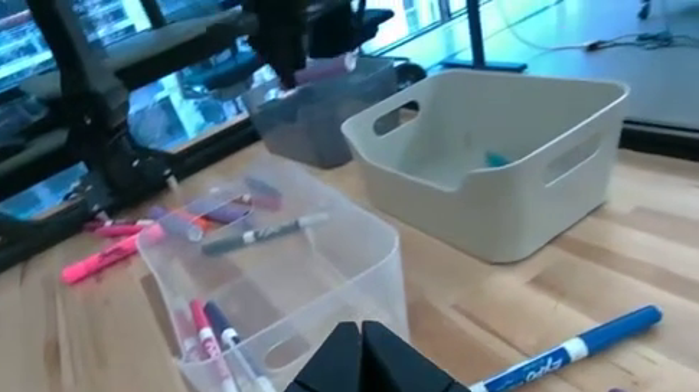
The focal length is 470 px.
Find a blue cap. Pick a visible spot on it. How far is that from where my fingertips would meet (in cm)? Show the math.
Where the fingertips would meet: pixel (364, 339), depth ~ 10.9 cm
Blue cap: pixel (631, 323), depth ~ 25.2 cm
Forward = object depth - fingertip depth = 25.2 - 10.9 = 14.3 cm
Right of the fingertips ~ 15.9 cm
Down from the fingertips ~ 1.6 cm
Straight-line distance = sqrt(forward**2 + right**2 + down**2) = sqrt(14.3**2 + 15.9**2 + 1.6**2) = 21.4 cm
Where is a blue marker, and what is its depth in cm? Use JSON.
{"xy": [593, 340], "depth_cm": 25.1}
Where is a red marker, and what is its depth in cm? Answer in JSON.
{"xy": [205, 332], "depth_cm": 35.3}
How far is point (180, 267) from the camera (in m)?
0.479
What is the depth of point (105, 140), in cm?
61.5
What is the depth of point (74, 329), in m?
0.446
